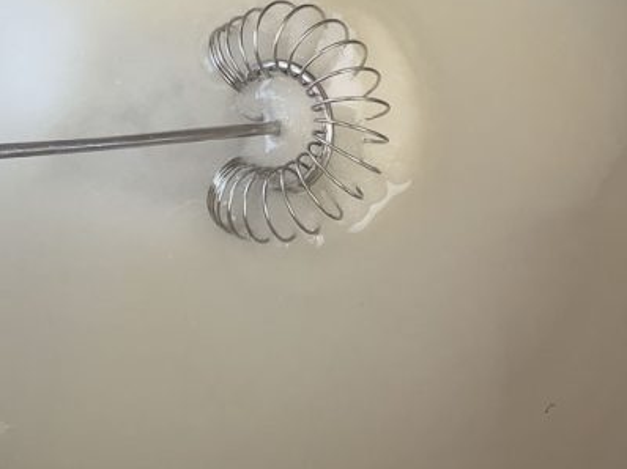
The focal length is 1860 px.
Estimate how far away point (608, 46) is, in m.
0.36
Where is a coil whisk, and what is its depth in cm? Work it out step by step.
Location: (331, 121)
Opposite edges: (292, 241), (304, 5)
Span in the image = √((304 - 292)² + (241 - 5)²) = 236 px
Physical span ≈ 4.5 cm
Distance from the camera = focal length · physical span / span in the image = 1860 · 4.5 / 236 = 35.5 cm
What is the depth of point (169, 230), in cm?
35.0
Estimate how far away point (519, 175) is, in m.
0.35
